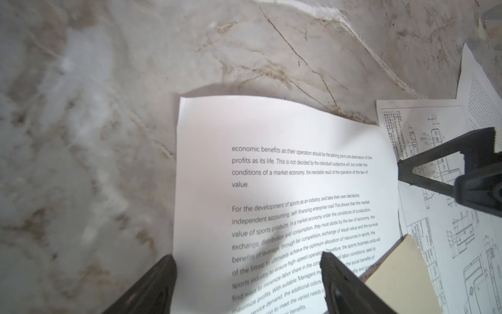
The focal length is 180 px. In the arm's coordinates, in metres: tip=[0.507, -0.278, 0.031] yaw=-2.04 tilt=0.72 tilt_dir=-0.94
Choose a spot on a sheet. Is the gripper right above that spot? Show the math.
Sheet: pixel (286, 175)
Going straight down, the gripper lands at: (236, 257)
Error right in the image ≈ 0.037 m
Error up in the image ≈ 0.048 m
Image right, in the arm's axes = (cos(yaw), sin(yaw)) = (cos(-2.04), sin(-2.04)) = (-0.452, -0.892)
Image up, in the arm's axes = (-sin(yaw), cos(yaw)) = (0.892, -0.452)
Move = error right · image right + error up · image up = 0.037 · (-0.452, -0.892) + 0.048 · (0.892, -0.452) = (0.026, -0.055) m
New position = tip + move = (0.507, -0.278) + (0.026, -0.055) = (0.533, -0.333) m
Length of the move = √(0.026² + (-0.055)²) = 0.061 m
Lined up (within 0.02 m)? 0.061 ≥ 0.02, so no
